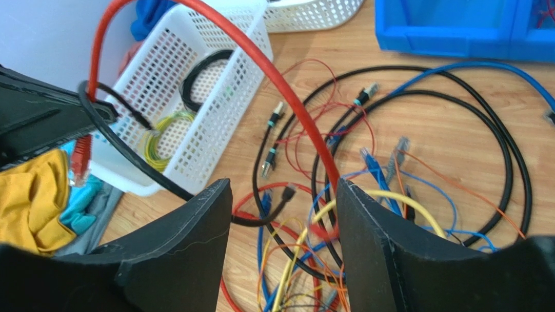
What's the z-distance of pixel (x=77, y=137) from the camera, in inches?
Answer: 9.7 in
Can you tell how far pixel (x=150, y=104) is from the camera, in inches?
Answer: 25.2 in
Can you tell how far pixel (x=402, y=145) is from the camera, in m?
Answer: 0.363 m
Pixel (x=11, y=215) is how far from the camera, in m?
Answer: 0.599 m
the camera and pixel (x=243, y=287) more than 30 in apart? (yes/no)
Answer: no
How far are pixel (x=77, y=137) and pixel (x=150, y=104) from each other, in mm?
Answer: 413 mm
